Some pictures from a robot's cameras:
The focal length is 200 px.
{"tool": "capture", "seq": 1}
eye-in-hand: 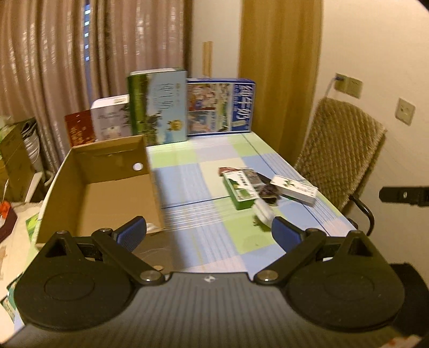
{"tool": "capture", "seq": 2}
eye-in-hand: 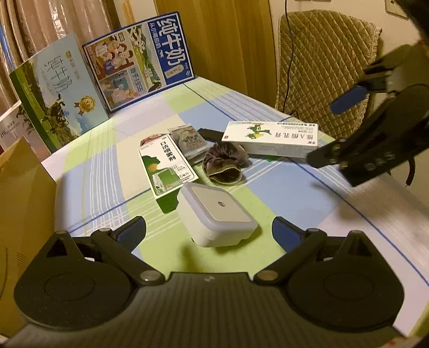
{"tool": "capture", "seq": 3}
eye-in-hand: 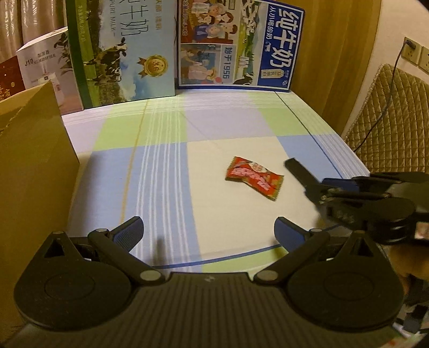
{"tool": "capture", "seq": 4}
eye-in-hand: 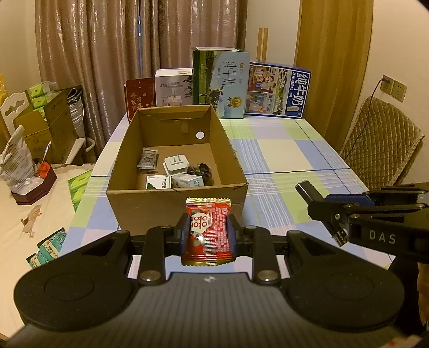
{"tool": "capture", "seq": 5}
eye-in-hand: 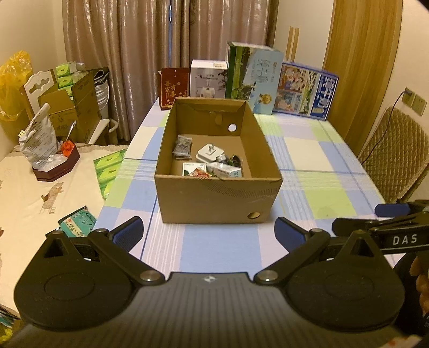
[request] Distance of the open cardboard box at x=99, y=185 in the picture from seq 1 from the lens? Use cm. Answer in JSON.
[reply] {"value_cm": 52.2}
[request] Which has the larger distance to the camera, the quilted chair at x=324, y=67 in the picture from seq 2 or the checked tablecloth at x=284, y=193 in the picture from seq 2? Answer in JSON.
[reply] {"value": "quilted chair"}
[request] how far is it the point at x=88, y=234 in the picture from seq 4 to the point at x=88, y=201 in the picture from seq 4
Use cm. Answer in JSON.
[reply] {"value_cm": 10.2}
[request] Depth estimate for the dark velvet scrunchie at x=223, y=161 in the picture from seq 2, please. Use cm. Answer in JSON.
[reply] {"value_cm": 23.1}
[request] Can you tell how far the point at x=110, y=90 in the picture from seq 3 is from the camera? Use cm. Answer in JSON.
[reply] {"value_cm": 34.5}
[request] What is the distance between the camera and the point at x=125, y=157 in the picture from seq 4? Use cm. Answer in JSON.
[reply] {"value_cm": 38.8}
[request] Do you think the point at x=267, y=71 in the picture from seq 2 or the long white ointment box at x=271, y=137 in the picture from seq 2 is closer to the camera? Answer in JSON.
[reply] {"value": "long white ointment box at x=271, y=137 in the picture from seq 2"}
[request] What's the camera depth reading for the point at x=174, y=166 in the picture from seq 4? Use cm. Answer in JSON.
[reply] {"value_cm": 48.2}
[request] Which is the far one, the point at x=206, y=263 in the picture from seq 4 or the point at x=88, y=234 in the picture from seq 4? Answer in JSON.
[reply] {"value": "point at x=88, y=234 in the picture from seq 4"}
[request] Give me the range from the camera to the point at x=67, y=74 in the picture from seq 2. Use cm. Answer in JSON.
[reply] {"value_cm": 36.2}
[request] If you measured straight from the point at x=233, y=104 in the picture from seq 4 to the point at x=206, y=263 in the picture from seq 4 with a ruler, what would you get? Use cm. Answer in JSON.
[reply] {"value_cm": 69.5}
